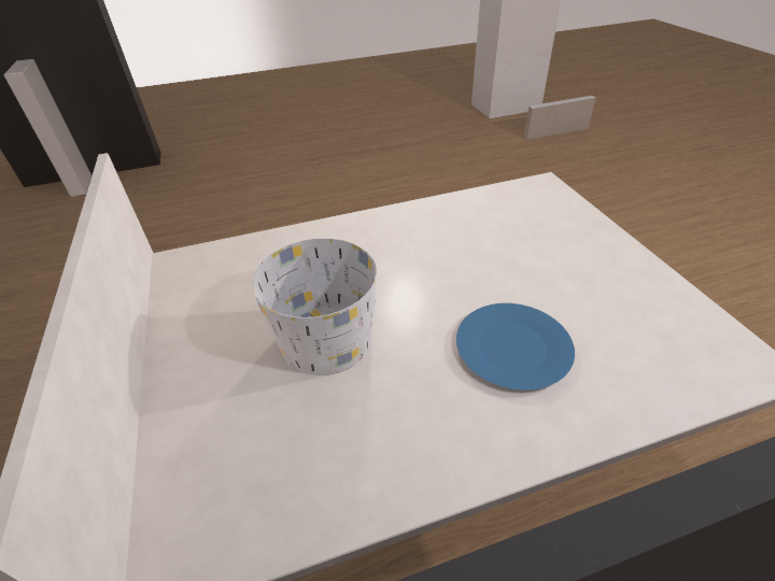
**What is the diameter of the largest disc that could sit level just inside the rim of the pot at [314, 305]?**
approximately 23.8 centimeters

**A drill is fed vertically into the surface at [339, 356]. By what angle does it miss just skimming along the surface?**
approximately 8°

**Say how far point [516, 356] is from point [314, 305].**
approximately 46.8 centimeters

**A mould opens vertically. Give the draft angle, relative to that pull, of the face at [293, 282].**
approximately 6°

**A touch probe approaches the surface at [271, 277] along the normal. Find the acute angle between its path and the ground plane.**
approximately 5°

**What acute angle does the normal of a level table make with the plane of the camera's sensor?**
approximately 42°

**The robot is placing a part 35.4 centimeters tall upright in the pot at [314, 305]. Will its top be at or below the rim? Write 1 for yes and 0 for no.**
0

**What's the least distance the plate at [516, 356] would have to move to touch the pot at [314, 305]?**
approximately 17.9 centimeters

